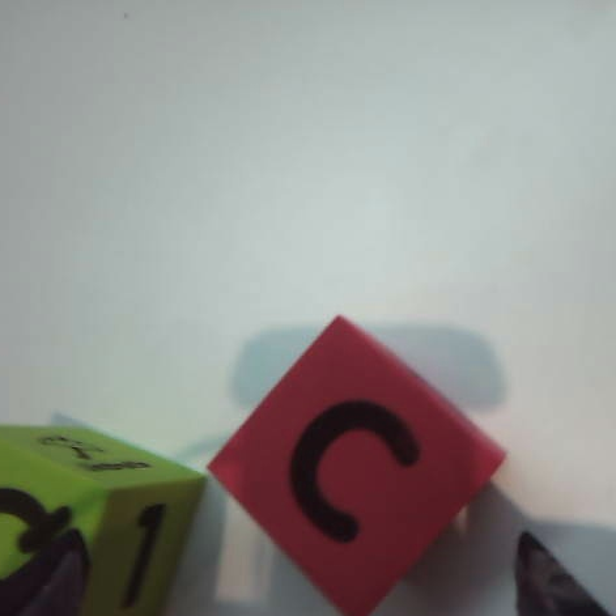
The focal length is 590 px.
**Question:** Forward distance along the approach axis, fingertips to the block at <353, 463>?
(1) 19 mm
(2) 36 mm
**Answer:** (2) 36 mm

